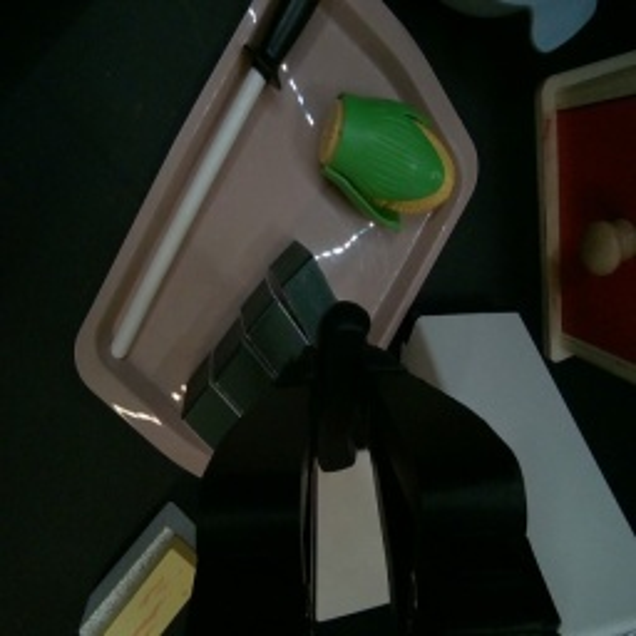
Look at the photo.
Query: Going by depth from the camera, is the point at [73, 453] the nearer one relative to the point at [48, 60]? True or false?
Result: False
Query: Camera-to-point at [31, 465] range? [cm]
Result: 24.3
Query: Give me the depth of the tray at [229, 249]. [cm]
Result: 24.4
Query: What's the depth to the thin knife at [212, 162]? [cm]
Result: 21.8
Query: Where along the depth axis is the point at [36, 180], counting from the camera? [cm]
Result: 21.4
